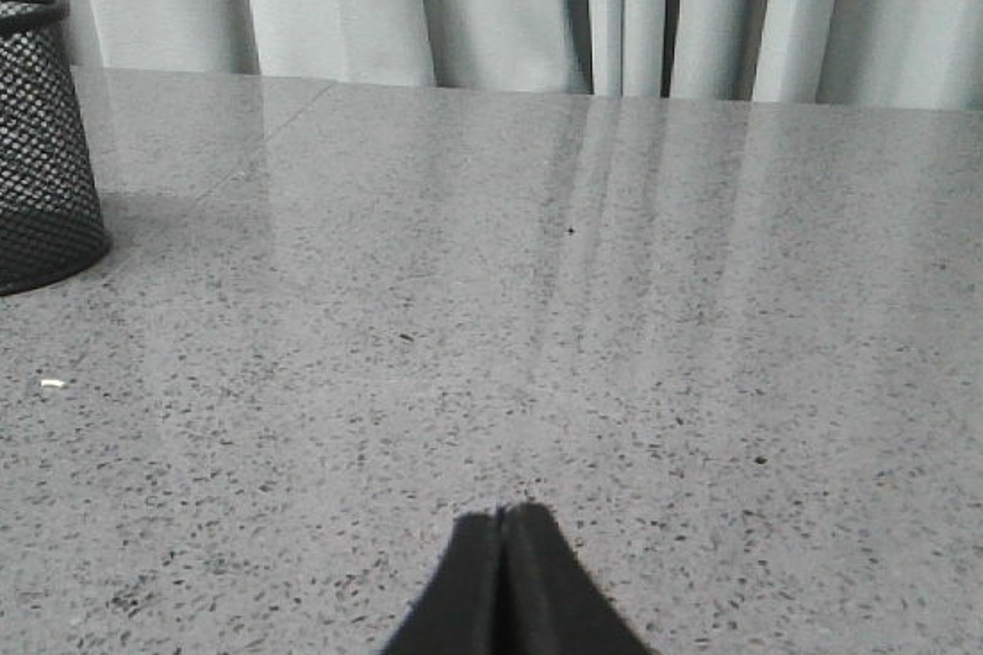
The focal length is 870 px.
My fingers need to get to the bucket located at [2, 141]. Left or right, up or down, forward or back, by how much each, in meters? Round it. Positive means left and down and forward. [0.17, -0.03, 0.22]
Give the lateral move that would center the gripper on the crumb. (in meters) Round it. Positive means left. 0.14
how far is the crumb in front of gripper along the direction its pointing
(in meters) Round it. 0.16
